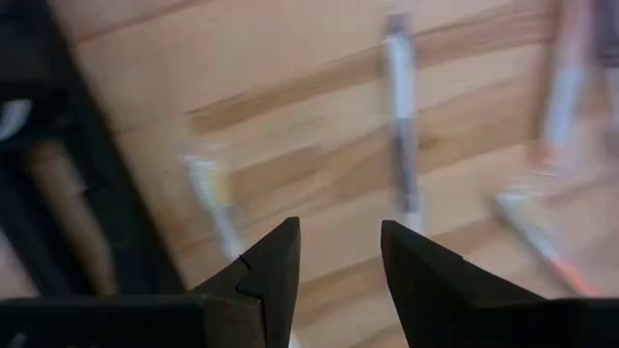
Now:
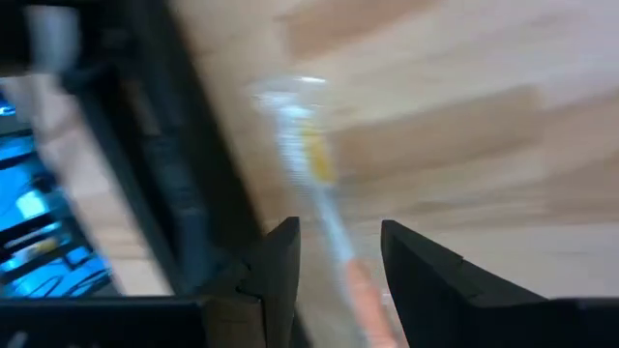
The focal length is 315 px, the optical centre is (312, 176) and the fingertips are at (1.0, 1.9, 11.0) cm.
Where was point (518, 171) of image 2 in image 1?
[317, 183]
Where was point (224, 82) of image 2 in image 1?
[139, 150]
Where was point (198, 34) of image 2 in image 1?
[115, 119]
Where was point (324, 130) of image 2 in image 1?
[220, 174]
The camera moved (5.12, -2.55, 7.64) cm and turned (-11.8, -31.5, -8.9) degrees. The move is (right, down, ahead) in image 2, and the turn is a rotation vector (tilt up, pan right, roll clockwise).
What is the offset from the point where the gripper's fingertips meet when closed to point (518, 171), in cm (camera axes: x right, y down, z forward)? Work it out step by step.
Match in image 1: (317, 183)
Lens distortion: small
With the camera's turn undone = (317, 183) rotated by (11.8, 31.5, 8.9) degrees = (518, 128)
Shift in y = 128 − 171 = -43 px
Pixels from centre = 128 − 176 = -48 px
Depth = (focal length × move down − pixels from centre × move ahead) / shift = (315 × (-2.55) − (-48) × 7.64) / (-43) = (-803.25 − (-366.72)) / (-43) = -436.53 / (-43) = 10.2 cm
Right of the camera = (x − centre x) × depth / focal length = (518 − 312) × 10.2 / 315 = 6.7 cm
Down from the camera = (y − centre y) × depth / focal length = (171 − 176) × 10.2 / 315 = -0.2 cm
From the fingertips = (right, down, depth) − fingertips = (6.7, -0.2, 10.2) − (1.0, 1.9, 11.0) = (5.7, -2.1, -0.8) cm
If I closed now, would that point be between the fingertips? no
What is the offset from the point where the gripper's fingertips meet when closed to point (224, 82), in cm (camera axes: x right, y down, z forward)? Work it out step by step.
Match in image 1: (139, 150)
Lens distortion: small
With the camera's turn undone = (139, 150) rotated by (11.8, 31.5, 8.9) degrees = (334, 77)
Shift in x = 334 − 224 = 110 px
Pixels from centre = 334 − 312 = 22 px
Depth = (focal length × move right − pixels from centre × move ahead) / shift = (315 × 5.12 − 22 × 7.64) / 110 = (1612.8 − 168.08) / 110 = 1444.72 / 110 = 13.1 cm
Right of the camera = (x − centre x) × depth / focal length = (224 − 312) × 13.1 / 315 = -3.7 cm
Down from the camera = (y − centre y) × depth / focal length = (82 − 176) × 13.1 / 315 = -3.9 cm
From the fingertips = (right, down, depth) − fingertips = (-3.7, -3.9, 13.1) − (1.0, 1.9, 11.0) = (-4.7, -5.8, 2.1) cm
If I closed now, would that point be between the fingertips? no
